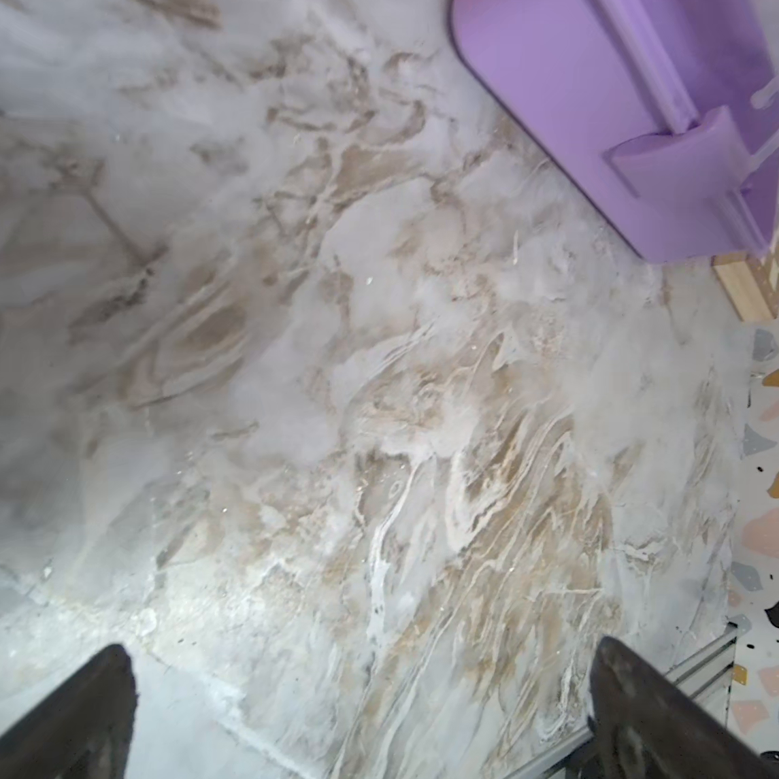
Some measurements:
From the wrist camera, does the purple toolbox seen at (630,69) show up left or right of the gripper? right
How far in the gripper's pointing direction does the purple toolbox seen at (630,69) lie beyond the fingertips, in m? 0.173
